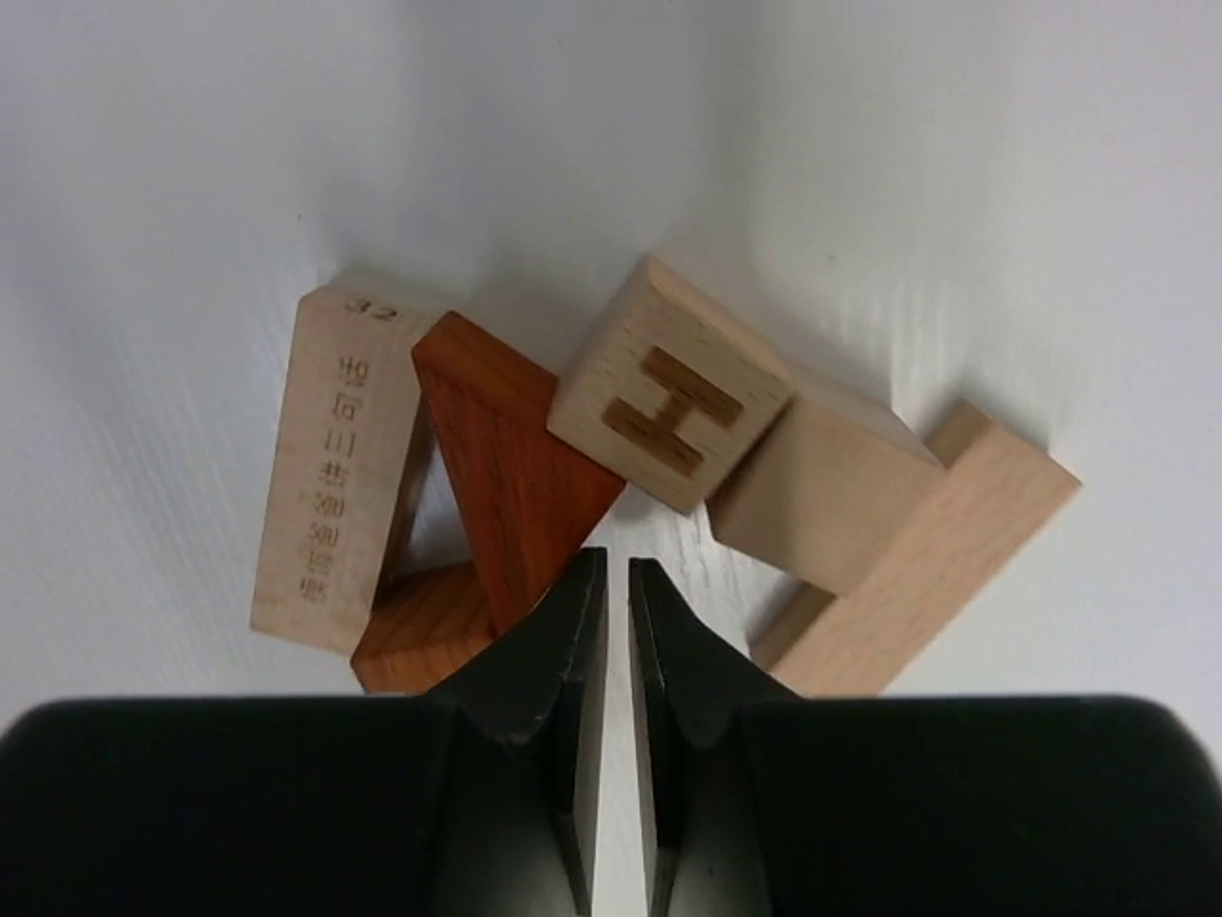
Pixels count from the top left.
Question: To line the tan cube located at (825,491) up horizontally with the pale block located at (350,463) in the image, which way should it not slide, left or right?
Answer: right

Question: With the camera turning leftward, would whatever is at the centre of the current view leave the shot earlier or later than the tan cube located at (825,491)?
Answer: later

Question: Suppose you stand behind the camera facing the same way. Which shoulder, left or right, is the pale block located at (350,463) closer to?
Answer: left

